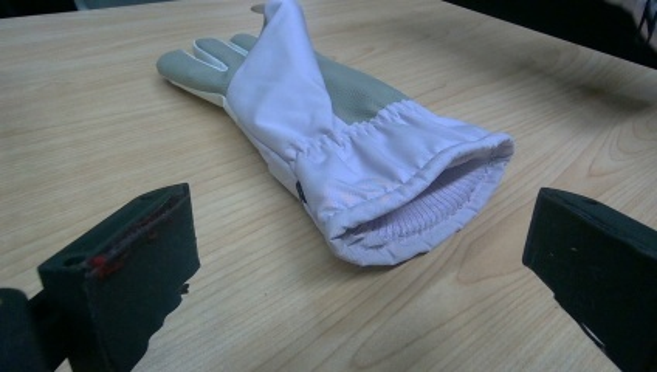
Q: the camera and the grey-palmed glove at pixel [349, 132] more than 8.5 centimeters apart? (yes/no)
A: Yes.
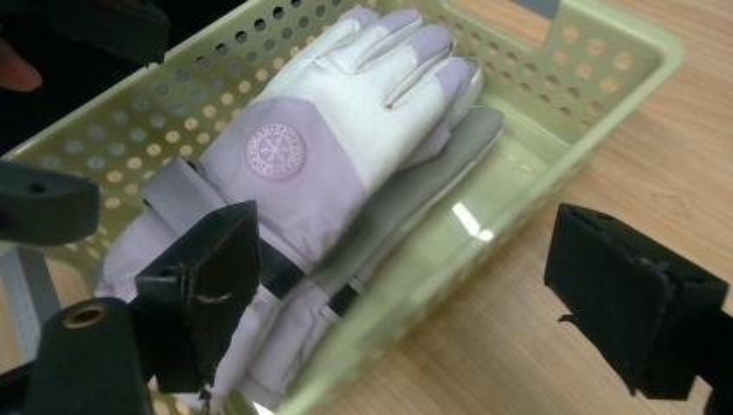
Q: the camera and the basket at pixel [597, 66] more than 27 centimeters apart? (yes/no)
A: No.
